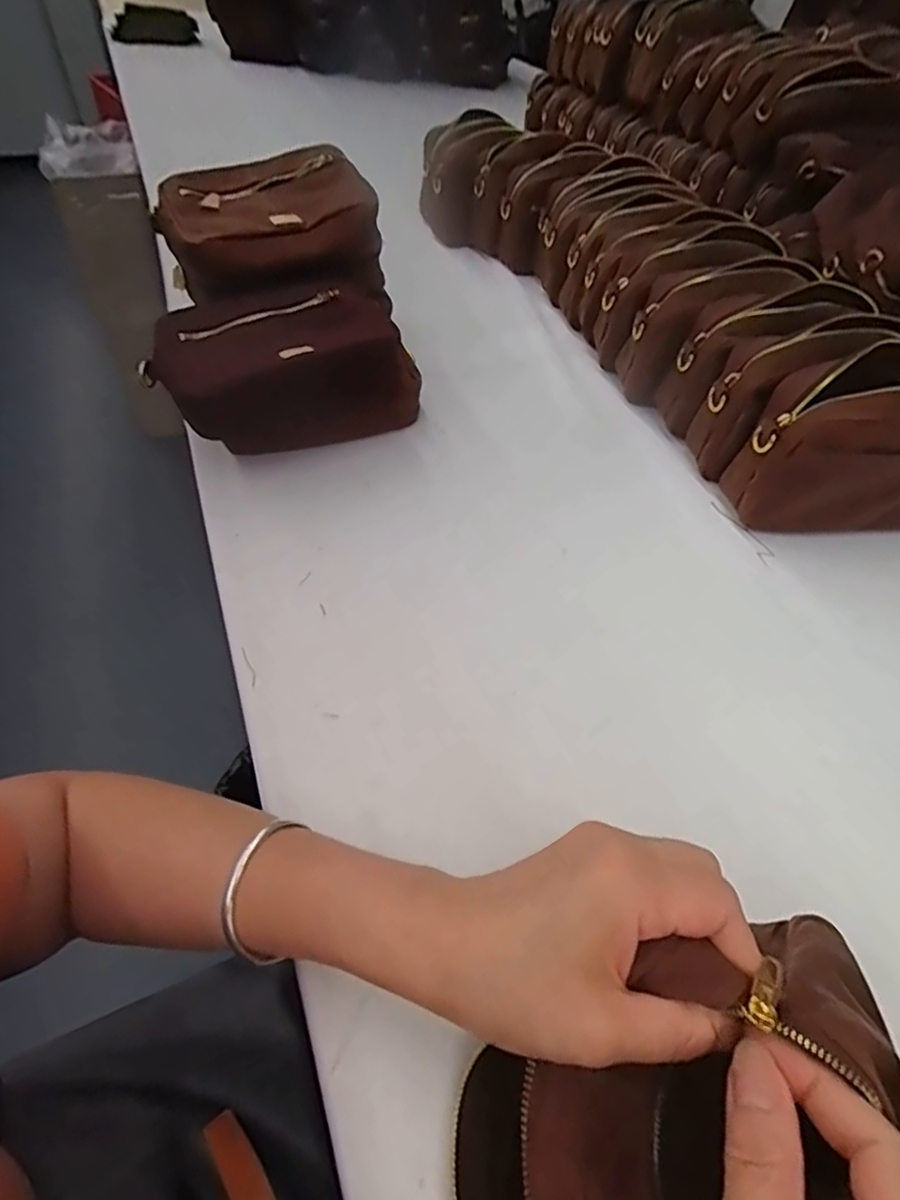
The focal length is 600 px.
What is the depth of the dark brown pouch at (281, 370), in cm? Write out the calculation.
Edge pixels: (147, 379), (404, 347)
Real size ~ 23.3 cm
Size in the image = sqrt((404 - 147)**2 + (379 - 347)**2) = 259 px
Depth = focal length * real size / size in the image = 600 * 23.3 / 259 = 54.0 cm
